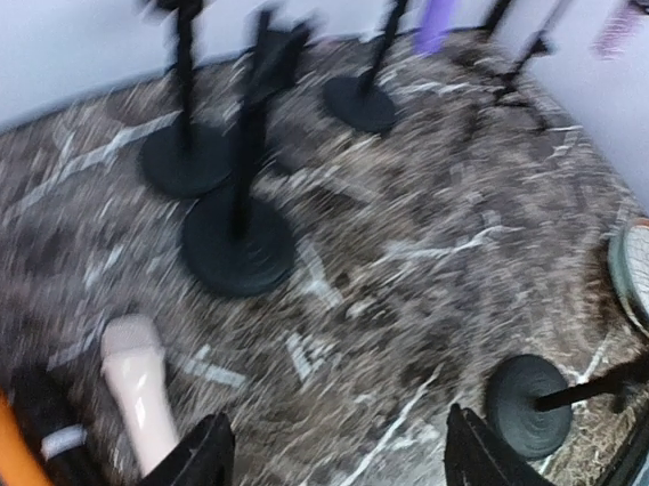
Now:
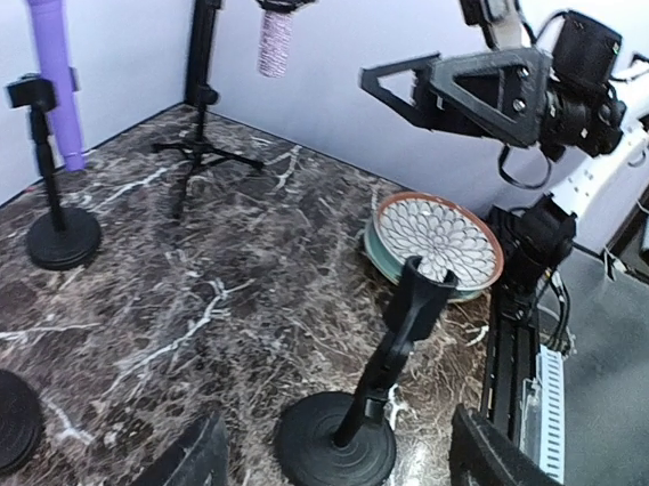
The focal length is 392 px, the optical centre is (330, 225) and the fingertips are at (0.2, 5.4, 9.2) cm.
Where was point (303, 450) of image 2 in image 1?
[509, 397]
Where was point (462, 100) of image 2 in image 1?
out of view
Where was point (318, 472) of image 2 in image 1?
[512, 422]
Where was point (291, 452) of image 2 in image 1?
[501, 394]
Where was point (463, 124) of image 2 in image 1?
out of view
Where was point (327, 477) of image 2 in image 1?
[518, 429]
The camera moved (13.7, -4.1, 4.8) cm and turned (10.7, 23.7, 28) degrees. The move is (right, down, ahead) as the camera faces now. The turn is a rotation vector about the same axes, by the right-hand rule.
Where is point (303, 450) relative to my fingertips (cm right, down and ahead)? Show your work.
Same point in image 1: (509, 397)
Lens distortion: too large to triangulate
Estimated depth ≈ 31.2 cm
Right of the camera ≈ -2.4 cm
Down from the camera ≈ 20.2 cm
From the fingertips = (right, down, depth) - fingertips = (-2.4, 20.2, 31.2) - (0.2, 5.4, 9.2) = (-2.6, 14.8, 22.0) cm
If I closed now, would that point be between the fingertips? no
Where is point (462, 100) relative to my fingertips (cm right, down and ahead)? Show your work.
Same point in image 1: out of view, so can't triangulate
Estimated depth ≈ 21.2 cm
Right of the camera ≈ 7.7 cm
Down from the camera ≈ -7.2 cm
From the fingertips = (right, down, depth) - fingertips = (7.7, -7.2, 21.2) - (0.2, 5.4, 9.2) = (7.5, -12.6, 12.0) cm
If I closed now, would that point be between the fingertips? no
